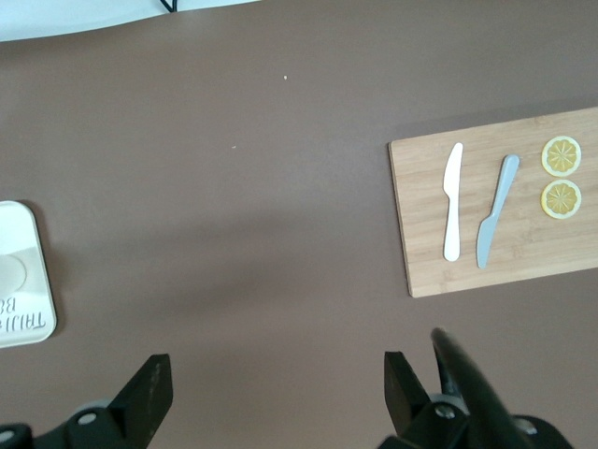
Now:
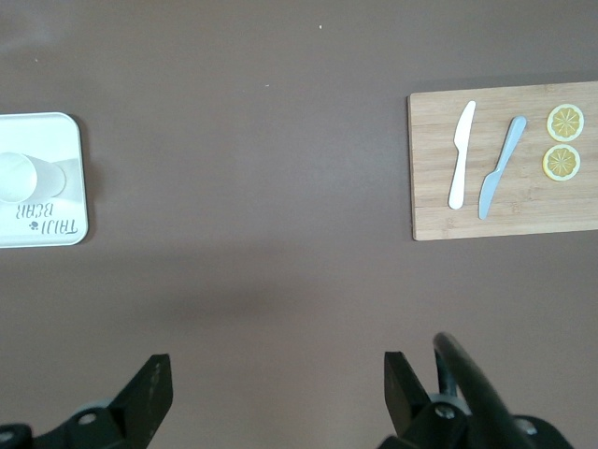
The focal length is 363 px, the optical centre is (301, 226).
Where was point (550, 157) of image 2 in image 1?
[549, 194]
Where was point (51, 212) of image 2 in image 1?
[14, 307]
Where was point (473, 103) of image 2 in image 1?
[459, 145]
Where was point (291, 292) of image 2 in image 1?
[285, 364]
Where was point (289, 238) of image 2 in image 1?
[276, 309]
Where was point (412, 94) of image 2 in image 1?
[393, 142]
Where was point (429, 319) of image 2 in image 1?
[435, 377]
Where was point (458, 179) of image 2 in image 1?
[451, 228]
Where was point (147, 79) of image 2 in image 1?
[102, 153]
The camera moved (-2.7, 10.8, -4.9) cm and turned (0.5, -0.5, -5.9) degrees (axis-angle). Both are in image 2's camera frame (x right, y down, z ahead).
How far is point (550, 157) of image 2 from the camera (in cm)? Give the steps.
In image 1: (549, 194)
Lens distortion: small
With the camera's turn undone = (549, 194) rotated by (-0.5, 0.5, 5.9) degrees = (555, 223)
Shift in y = 223 - 157 = 66 px
Pixels from centre = 223 - 226 = -3 px
Depth = (focal length · move down - pixels from centre · move ahead) / shift = (363 · 10.8 - (-3) · (-4.9)) / 66 = (3920.4 - 14.7) / 66 = 3905.7 / 66 = 59.2 cm
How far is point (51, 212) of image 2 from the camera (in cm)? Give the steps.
In image 1: (14, 307)
Lens distortion: small
With the camera's turn undone = (14, 307) rotated by (-0.5, 0.5, 5.9) degrees = (12, 280)
Shift in y = 280 - 212 = 68 px
Pixels from centre = 280 - 226 = 54 px
Depth = (focal length · move down - pixels from centre · move ahead) / shift = (363 · 10.8 - 54 · (-4.9)) / 68 = (3920.4 - (-264.6)) / 68 = 4185 / 68 = 61.5 cm
